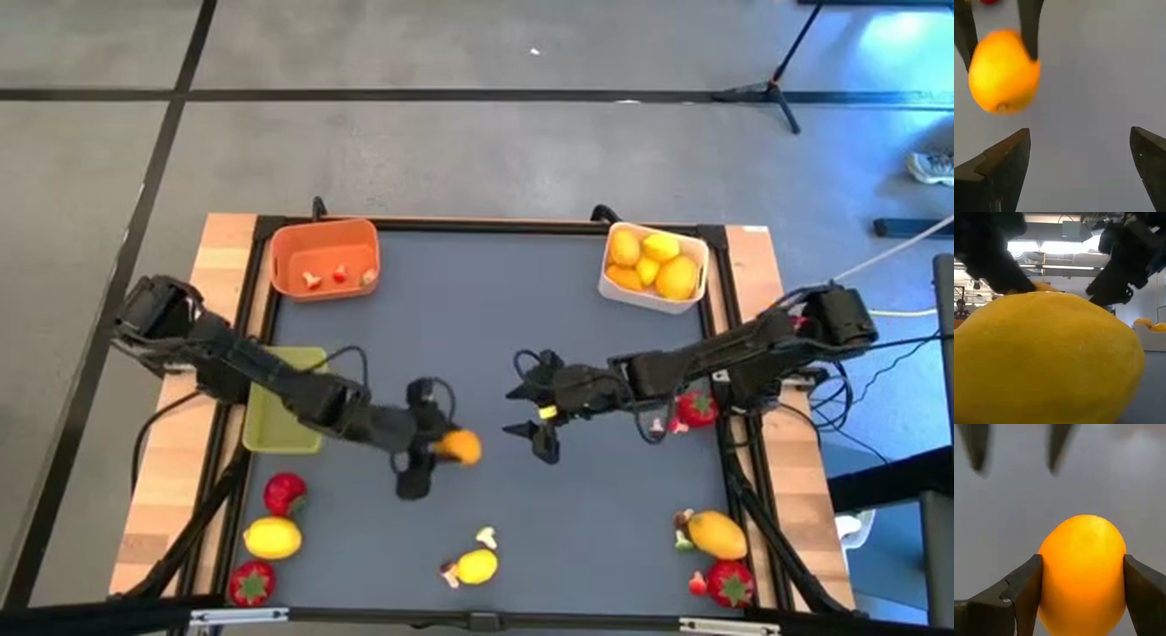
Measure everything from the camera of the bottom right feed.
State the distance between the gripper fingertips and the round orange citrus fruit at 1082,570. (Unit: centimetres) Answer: 2.4
